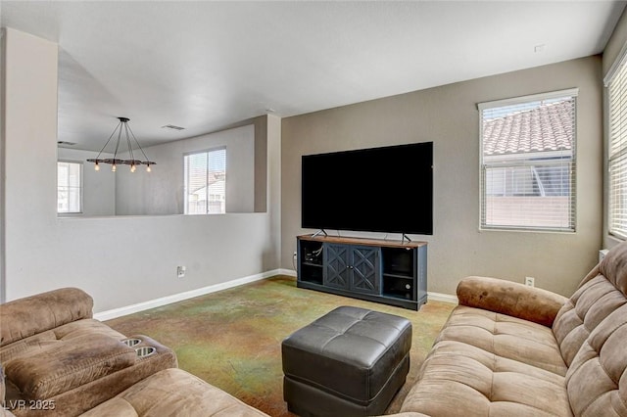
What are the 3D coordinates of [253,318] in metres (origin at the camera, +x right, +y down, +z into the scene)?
(-0.63, 1.16, 3.24)

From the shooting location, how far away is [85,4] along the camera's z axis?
7.48ft

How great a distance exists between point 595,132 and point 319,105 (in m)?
3.17

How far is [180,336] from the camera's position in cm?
281

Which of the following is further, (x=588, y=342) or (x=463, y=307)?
(x=463, y=307)

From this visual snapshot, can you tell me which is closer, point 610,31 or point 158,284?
point 610,31

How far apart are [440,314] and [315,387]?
216 centimetres

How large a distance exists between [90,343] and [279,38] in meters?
2.59

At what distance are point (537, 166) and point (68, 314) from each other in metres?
4.24

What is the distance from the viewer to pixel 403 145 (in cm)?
385

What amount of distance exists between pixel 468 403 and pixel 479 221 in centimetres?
290

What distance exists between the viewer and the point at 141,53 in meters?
3.00

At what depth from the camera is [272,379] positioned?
2115mm

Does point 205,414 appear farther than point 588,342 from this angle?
No

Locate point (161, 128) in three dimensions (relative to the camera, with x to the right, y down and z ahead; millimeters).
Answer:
(-2997, -1571, 6078)

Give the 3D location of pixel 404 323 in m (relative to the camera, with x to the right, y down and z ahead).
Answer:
(0.58, 0.74, 1.99)

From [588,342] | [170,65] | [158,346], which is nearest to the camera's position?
[588,342]

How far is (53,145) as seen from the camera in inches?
113

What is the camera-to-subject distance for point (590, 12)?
92.0 inches

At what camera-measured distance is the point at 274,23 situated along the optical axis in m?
2.51

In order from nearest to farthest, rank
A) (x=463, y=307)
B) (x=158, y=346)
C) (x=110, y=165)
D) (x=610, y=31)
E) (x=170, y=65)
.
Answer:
1. (x=158, y=346)
2. (x=463, y=307)
3. (x=610, y=31)
4. (x=170, y=65)
5. (x=110, y=165)

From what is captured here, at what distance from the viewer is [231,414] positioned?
1.05 metres

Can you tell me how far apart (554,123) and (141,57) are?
424cm
